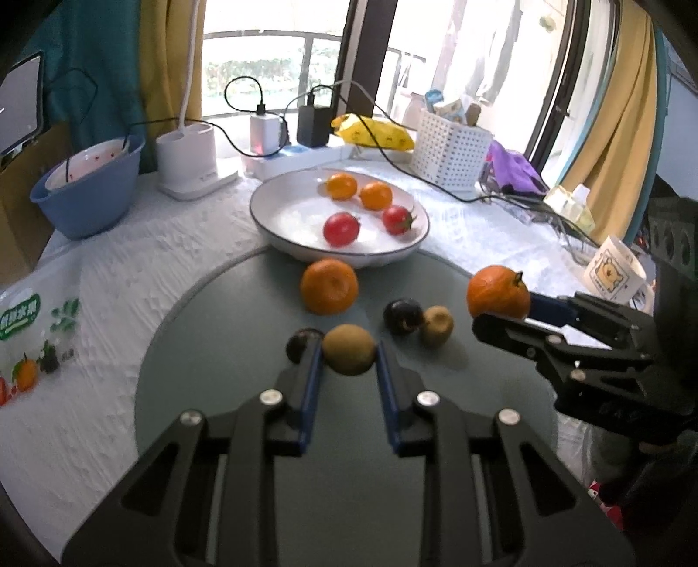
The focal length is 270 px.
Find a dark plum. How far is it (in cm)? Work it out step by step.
Pixel: (402, 317)
Opposite edges: (383, 317), (423, 317)
Size in pixels = 423 - 383 = 40 px
True size ~ 2.8 cm
Depth = focal length * true size / size in pixels = 270 * 2.8 / 40 = 18.9 cm
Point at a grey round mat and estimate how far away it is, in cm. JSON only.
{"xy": [196, 349], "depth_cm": 15.3}
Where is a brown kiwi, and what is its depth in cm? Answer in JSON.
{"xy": [349, 349], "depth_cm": 11.1}
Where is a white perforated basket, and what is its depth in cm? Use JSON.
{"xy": [449, 148], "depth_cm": 33.7}
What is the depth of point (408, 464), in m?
0.12
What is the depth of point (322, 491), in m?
0.11
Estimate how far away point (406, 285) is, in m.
0.23
